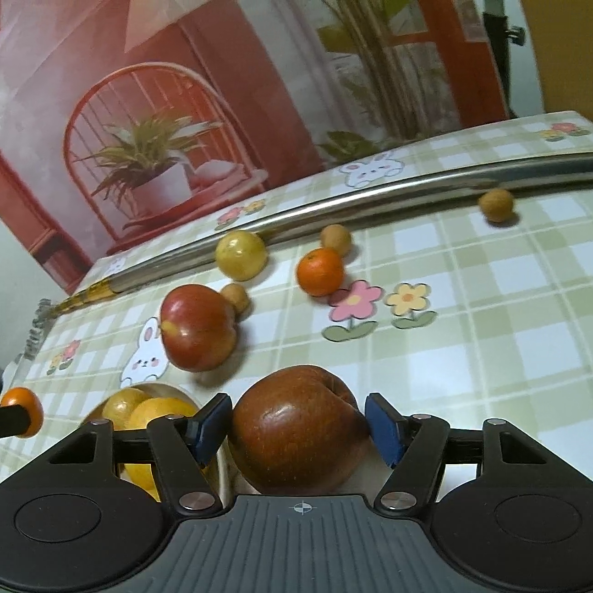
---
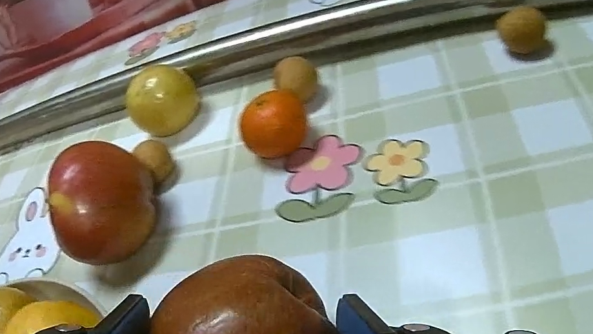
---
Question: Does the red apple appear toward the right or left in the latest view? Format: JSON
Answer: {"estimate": "left"}

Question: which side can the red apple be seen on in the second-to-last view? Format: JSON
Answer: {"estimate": "left"}

